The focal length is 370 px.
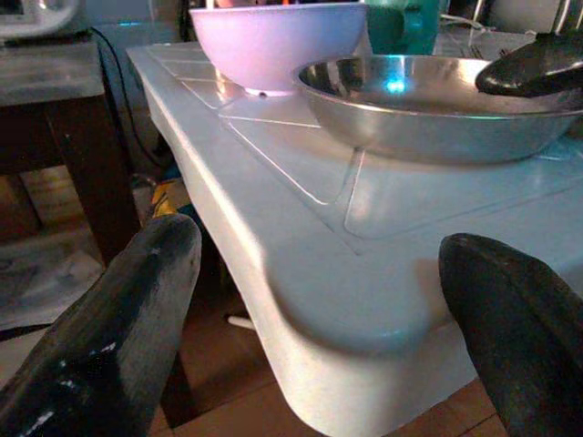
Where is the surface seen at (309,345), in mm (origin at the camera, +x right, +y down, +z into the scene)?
(4, 32, 94)

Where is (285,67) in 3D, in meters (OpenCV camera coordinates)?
(-0.005, -0.109, 0.268)

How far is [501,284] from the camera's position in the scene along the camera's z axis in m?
0.073

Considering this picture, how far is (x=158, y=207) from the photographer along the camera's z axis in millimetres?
811

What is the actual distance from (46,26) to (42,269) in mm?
513

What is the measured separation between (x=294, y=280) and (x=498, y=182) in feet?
0.346

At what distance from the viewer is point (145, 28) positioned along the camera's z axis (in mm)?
944

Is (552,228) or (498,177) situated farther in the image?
(498,177)

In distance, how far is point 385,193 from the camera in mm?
149

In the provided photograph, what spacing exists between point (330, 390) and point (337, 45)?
24.0cm

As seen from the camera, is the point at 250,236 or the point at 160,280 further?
the point at 250,236

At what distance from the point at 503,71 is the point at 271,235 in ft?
0.587

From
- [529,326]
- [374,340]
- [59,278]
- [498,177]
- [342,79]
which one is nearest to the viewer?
[529,326]

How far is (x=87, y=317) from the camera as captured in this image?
6.1 centimetres

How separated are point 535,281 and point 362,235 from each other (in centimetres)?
5.7

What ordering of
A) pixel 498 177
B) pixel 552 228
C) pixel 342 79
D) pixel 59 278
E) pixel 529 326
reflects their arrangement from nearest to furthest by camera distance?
pixel 529 326 → pixel 552 228 → pixel 498 177 → pixel 342 79 → pixel 59 278

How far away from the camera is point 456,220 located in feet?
0.428

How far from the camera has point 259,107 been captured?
0.867ft

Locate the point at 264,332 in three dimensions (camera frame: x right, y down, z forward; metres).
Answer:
(-0.009, 0.036, 0.118)

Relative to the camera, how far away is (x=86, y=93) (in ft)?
1.295

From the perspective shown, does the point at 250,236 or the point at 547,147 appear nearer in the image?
the point at 250,236

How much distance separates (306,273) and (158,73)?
1.189 ft

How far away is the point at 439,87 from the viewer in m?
0.251
